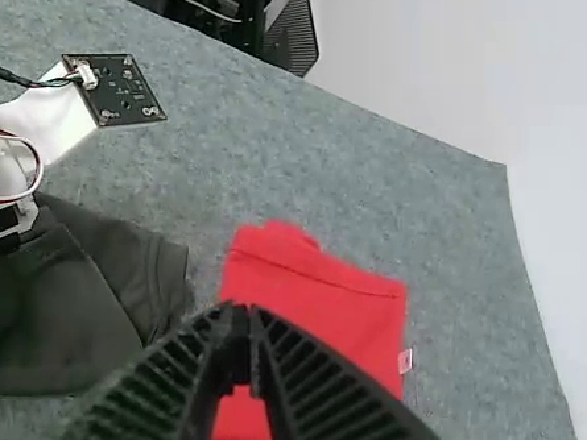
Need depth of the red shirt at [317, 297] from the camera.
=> 0.452 m
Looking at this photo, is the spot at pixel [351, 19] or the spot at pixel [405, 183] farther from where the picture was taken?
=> The spot at pixel [351, 19]
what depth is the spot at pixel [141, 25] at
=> 0.543 m
